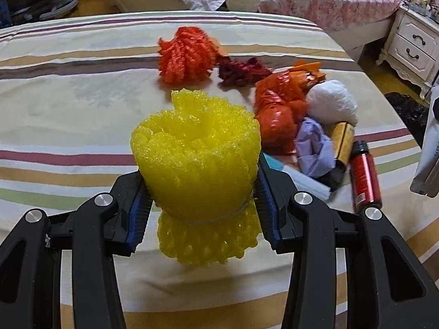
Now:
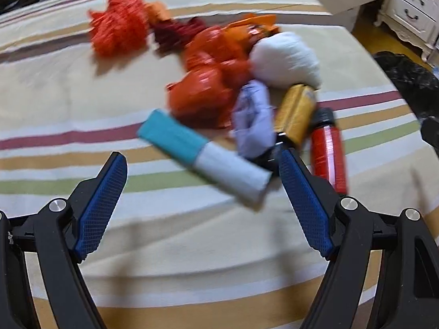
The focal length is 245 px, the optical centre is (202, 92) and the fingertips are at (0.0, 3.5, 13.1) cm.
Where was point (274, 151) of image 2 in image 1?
[333, 172]
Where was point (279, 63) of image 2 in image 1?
[331, 105]
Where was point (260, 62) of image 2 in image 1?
[314, 103]
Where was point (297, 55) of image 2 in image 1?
[344, 99]
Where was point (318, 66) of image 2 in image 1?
[356, 108]
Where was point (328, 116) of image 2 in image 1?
[363, 147]
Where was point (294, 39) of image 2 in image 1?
[341, 86]
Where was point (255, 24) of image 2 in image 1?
[308, 71]
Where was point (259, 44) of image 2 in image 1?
[315, 89]
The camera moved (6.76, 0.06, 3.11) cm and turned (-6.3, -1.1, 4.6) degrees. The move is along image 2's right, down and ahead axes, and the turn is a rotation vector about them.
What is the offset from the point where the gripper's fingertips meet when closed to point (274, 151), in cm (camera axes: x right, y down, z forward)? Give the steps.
Match in image 1: (333, 172)
Lens distortion: too large to triangulate
Depth by eye ≈ 13.6 cm
Right of the camera ≈ 4.2 cm
Down from the camera ≈ 3.5 cm
Offset = (right, down, depth) - fingertips = (4.2, 3.5, 13.6) - (0.0, 3.5, 13.1) = (4.2, 0.0, 0.5) cm
Is that point where the fingertips would close? maybe
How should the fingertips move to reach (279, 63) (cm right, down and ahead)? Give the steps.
Match in image 1: (331, 105)
Lens distortion: too large to triangulate
Depth by eye ≈ 17.3 cm
Right of the camera ≈ 5.7 cm
Down from the camera ≈ -2.2 cm
Offset = (right, down, depth) - fingertips = (5.7, -2.2, 17.3) - (0.0, 3.5, 13.1) = (5.7, -5.7, 4.2) cm
Is that point where the fingertips would close? no
